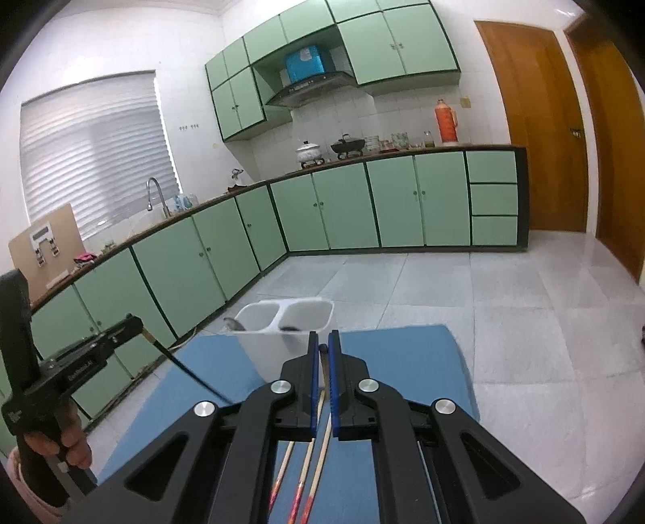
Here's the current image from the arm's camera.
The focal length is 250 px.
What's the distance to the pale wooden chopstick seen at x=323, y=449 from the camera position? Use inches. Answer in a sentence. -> Measured from the camera, the pale wooden chopstick seen at x=323, y=449 is 10.1 in away.
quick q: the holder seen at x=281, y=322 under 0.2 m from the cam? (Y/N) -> N
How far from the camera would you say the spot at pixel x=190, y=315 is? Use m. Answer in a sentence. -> From the viewpoint of this photo, the spot at pixel x=190, y=315 is 1.500 m away.
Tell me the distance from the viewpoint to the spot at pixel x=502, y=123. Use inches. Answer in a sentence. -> Seen from the camera, the spot at pixel x=502, y=123 lies at a depth of 54.8 in.
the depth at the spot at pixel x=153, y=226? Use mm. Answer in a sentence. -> From the viewpoint of this photo, the spot at pixel x=153, y=226 is 1266 mm away.
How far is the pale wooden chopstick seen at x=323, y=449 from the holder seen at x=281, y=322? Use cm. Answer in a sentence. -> The estimated distance from the holder seen at x=281, y=322 to the pale wooden chopstick seen at x=323, y=449 is 18.4 cm.
